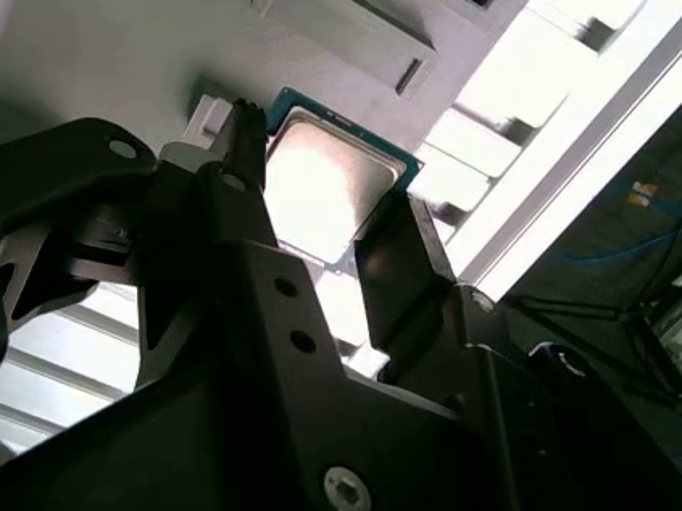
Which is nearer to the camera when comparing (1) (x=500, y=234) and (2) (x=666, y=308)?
(1) (x=500, y=234)

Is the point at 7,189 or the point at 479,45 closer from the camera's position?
the point at 7,189

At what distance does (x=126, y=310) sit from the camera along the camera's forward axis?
27.4 cm

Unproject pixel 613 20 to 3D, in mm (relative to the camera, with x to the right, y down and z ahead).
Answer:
(89, -77, 213)

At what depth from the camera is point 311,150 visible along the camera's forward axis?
146 mm

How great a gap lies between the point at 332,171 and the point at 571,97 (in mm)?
119

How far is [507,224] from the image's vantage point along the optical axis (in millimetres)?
258

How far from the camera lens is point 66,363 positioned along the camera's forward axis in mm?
288

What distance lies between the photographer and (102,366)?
29.1cm

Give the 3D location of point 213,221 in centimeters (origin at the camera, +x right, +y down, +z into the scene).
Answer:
(-2.0, -0.5, 10.1)

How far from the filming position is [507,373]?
0.101m

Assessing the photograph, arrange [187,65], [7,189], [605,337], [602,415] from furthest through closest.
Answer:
1. [605,337]
2. [187,65]
3. [602,415]
4. [7,189]

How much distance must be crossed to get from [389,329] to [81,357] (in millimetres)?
199

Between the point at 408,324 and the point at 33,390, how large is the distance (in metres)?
0.235

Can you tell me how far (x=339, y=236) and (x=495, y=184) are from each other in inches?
4.21

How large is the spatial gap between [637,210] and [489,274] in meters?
1.127

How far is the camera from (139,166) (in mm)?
107

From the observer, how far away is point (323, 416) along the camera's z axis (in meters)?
0.074

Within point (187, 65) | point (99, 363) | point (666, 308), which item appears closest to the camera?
point (187, 65)

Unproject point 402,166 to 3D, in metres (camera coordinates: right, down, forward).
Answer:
(0.014, -0.021, 0.151)

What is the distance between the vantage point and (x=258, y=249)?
96mm

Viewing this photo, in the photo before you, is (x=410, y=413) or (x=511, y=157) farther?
(x=511, y=157)

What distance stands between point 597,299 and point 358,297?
1234mm
